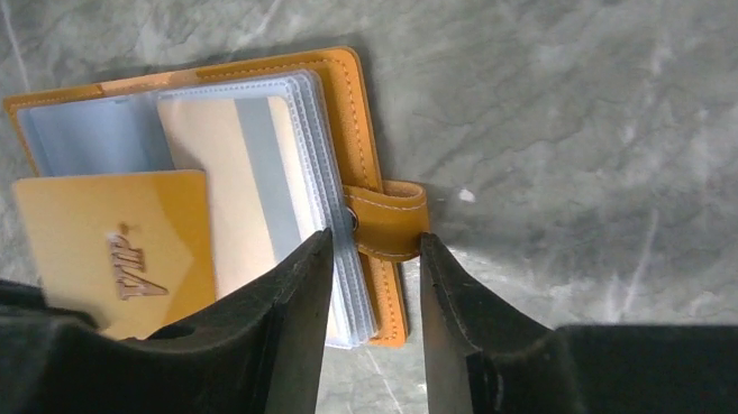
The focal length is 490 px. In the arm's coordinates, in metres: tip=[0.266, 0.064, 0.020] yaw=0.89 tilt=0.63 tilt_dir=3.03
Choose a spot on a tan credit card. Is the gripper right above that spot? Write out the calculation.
Tan credit card: pixel (235, 178)
Going straight down, the gripper lands at: (375, 243)
Error right in the image ≈ -0.048 m
Error up in the image ≈ 0.016 m
Image right, in the arm's axes = (cos(yaw), sin(yaw)) = (cos(0.89), sin(0.89)) = (0.629, 0.777)
Image up, in the arm's axes = (-sin(yaw), cos(yaw)) = (-0.777, 0.629)
Move = error right * image right + error up * image up = -0.048 * (0.629, 0.777) + 0.016 * (-0.777, 0.629) = (-0.043, -0.027) m
Goal = tip + move = (0.266, 0.064) + (-0.043, -0.027) = (0.223, 0.037) m
Length of the move = sqrt((-0.043)^2 + (-0.027)^2) = 0.051 m
Lined up (within 0.02 m)? 0.051 >= 0.02, so no
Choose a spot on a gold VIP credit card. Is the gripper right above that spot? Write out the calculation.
Gold VIP credit card: pixel (117, 254)
Going straight down, the gripper lands at: (375, 243)
Error right in the image ≈ -0.086 m
Error up in the image ≈ -0.009 m
Image right, in the arm's axes = (cos(yaw), sin(yaw)) = (cos(0.89), sin(0.89)) = (0.629, 0.777)
Image up, in the arm's axes = (-sin(yaw), cos(yaw)) = (-0.777, 0.629)
Move = error right * image right + error up * image up = -0.086 * (0.629, 0.777) + (-0.009) * (-0.777, 0.629) = (-0.047, -0.072) m
Goal = tip + move = (0.266, 0.064) + (-0.047, -0.072) = (0.219, -0.008) m
Length of the move = sqrt((-0.047)^2 + (-0.072)^2) = 0.086 m
Lined up (within 0.02 m)? 0.086 >= 0.02, so no
